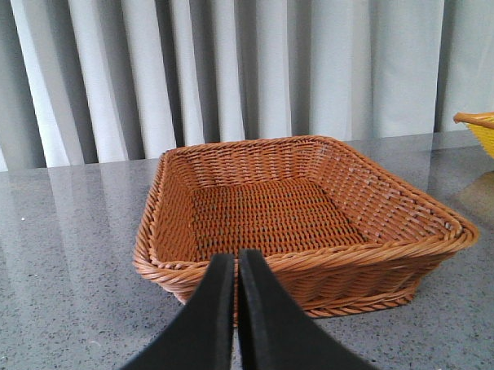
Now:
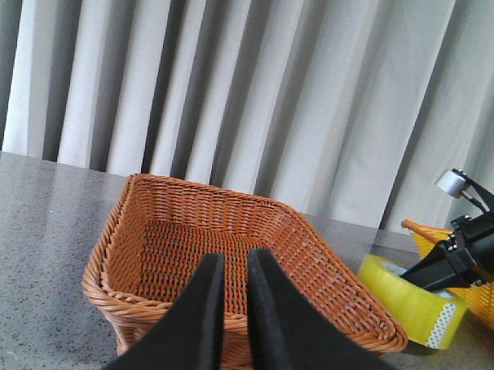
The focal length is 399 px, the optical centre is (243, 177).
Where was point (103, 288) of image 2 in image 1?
[152, 262]
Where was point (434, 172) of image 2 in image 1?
[479, 54]
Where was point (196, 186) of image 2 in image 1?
[229, 145]
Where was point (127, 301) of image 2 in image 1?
[177, 268]
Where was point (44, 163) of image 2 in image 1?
[87, 167]
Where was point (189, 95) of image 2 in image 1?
[198, 58]
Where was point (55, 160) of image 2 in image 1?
[96, 162]
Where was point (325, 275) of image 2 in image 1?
[379, 194]
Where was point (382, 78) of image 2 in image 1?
out of view
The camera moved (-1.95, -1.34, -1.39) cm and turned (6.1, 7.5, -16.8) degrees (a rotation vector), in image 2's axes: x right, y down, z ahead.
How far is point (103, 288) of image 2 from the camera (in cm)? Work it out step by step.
Match in image 1: (152, 262)
Lens distortion: small
Corrected for the turn = (152, 262) rotated by (-6.1, -7.5, 16.8) degrees = (63, 271)
Parallax in x = 63 - 103 = -40 px
Pixels from centre = 63 - 243 = -180 px
Depth = (focal length * move right - pixels from centre * move ahead) / parallax = (399 * (-1.95) - (-180) * (-1.39)) / (-40) = (-778.05 - 250.2) / (-40) = -1028.25 / (-40) = 25.7 cm
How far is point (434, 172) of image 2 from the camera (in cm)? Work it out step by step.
Match in image 1: (479, 54)
Lens distortion: small
Corrected for the turn = (479, 54) rotated by (-6.1, -7.5, 16.8) degrees = (427, 165)
Parallax in x = 427 - 434 = -7 px, too small to triangulate
Depth by eye: about 78.7 cm
